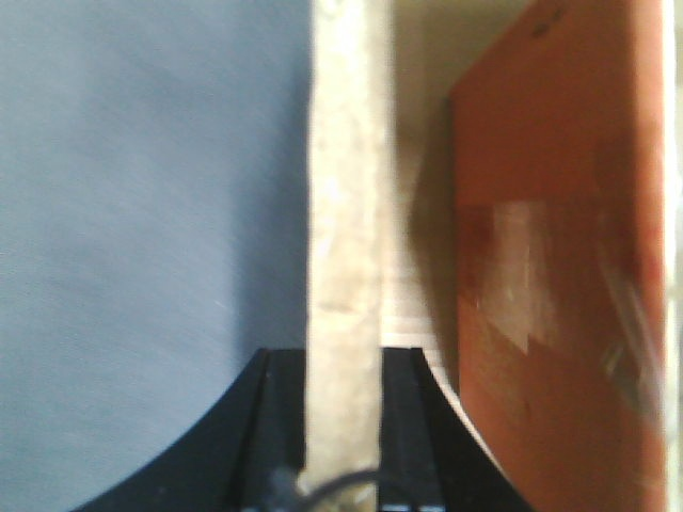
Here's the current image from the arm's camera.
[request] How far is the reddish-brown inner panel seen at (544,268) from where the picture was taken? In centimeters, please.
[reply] 14.0 centimeters.
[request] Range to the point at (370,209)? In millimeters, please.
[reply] 78 millimeters.
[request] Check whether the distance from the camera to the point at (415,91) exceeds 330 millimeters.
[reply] No.
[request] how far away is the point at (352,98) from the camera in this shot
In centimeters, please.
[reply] 7.7 centimeters.
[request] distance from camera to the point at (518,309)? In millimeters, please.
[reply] 161 millimeters.
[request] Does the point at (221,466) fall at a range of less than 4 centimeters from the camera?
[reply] No.
